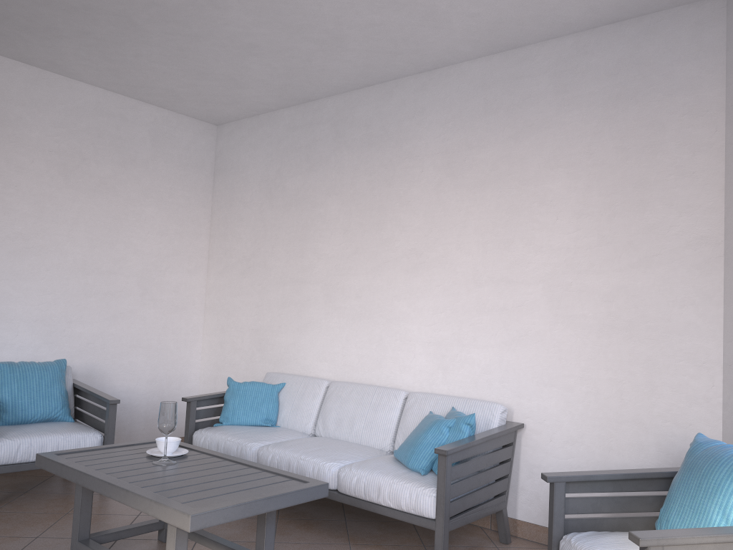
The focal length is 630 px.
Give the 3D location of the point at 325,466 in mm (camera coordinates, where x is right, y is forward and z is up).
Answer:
(-229, 3537, -1067)

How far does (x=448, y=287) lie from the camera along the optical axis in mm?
4067

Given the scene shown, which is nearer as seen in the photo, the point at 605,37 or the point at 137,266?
the point at 605,37

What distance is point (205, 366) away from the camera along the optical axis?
5.63 metres

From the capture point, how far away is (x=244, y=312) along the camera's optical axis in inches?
210

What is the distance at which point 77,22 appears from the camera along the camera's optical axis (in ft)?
12.6

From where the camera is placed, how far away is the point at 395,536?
11.6 feet

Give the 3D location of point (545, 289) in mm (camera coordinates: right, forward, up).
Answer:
(1025, 3645, -84)

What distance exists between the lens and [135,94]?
510 cm

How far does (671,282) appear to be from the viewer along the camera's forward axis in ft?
10.5

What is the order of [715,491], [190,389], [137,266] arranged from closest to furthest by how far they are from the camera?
[715,491]
[137,266]
[190,389]

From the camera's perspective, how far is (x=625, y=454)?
3.28 m

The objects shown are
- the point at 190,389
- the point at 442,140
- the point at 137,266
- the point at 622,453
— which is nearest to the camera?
the point at 622,453

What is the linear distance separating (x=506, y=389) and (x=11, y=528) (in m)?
2.81

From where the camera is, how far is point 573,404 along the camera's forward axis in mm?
3478

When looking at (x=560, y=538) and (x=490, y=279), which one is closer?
(x=560, y=538)

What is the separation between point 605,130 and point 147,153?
11.9ft

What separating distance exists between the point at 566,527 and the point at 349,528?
143cm

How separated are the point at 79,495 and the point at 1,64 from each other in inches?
124

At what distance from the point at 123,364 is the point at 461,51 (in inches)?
138

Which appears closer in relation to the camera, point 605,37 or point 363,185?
point 605,37

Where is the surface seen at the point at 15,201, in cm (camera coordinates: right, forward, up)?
(-249, 450, 52)

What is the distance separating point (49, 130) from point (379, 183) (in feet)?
8.11
